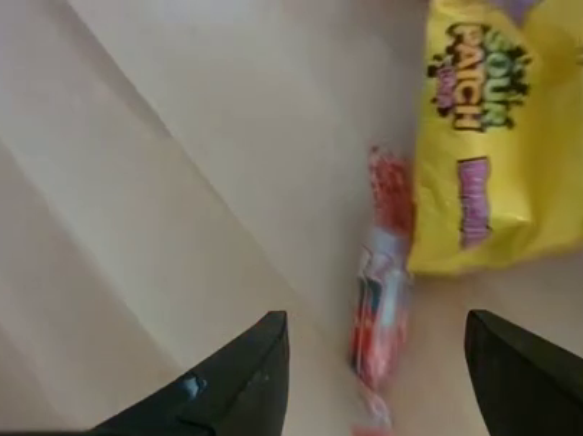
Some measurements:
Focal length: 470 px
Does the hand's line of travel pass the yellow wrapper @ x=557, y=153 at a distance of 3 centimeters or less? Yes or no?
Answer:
no
